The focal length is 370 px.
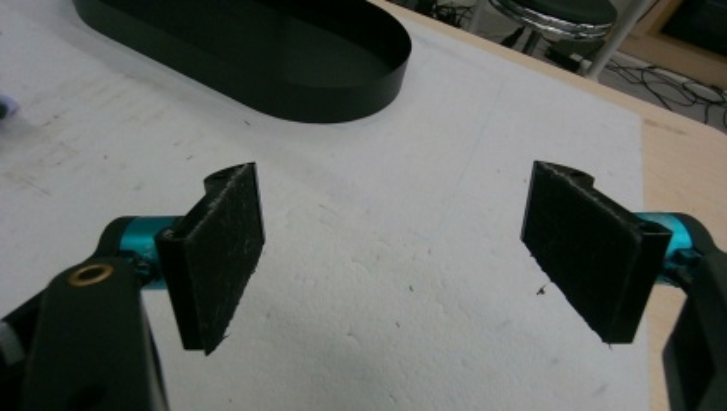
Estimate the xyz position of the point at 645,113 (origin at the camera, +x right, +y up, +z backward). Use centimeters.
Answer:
(29.7, 9.6, -38.8)

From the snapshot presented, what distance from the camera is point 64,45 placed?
0.887 feet

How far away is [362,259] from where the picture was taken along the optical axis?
0.195m

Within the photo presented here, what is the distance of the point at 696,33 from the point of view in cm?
192.8

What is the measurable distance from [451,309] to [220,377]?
109 mm

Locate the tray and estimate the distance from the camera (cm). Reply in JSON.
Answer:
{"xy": [343, 95], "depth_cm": 24.6}

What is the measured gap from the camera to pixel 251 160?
0.227 m

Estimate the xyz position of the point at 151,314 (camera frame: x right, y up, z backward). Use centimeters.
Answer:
(-9.1, -4.7, -16.0)

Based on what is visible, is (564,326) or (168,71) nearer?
(564,326)

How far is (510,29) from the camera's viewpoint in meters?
1.941

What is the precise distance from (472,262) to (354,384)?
0.301 ft

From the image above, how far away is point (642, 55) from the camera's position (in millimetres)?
2107

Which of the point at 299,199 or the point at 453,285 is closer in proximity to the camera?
the point at 453,285

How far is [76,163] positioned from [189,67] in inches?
3.89

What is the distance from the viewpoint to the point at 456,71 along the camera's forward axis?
0.341 meters

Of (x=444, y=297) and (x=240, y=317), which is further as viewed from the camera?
(x=444, y=297)

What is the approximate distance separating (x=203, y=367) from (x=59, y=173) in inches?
5.41

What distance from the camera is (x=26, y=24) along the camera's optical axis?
279mm
